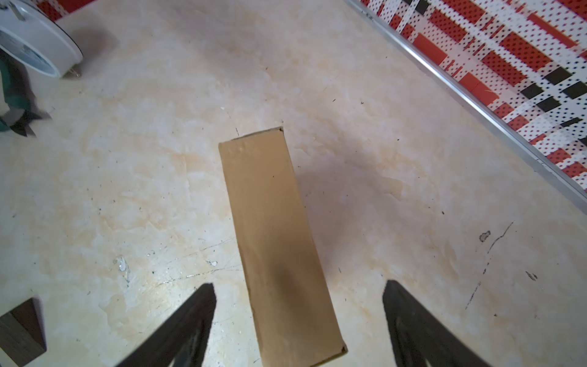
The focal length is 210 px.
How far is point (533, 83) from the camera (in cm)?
32.5
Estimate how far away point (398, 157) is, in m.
0.327
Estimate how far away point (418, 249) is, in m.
0.293
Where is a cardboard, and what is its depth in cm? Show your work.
Position in the image: (296, 324)
Opposite edges: (241, 261), (313, 241)
Size in pixels = √((313 − 241)² + (261 − 241)²) = 75 px
Real size ≈ 4.9 cm
Depth = focal length × real size ÷ size in pixels = 210 × 4.9 ÷ 75 = 13.7 cm
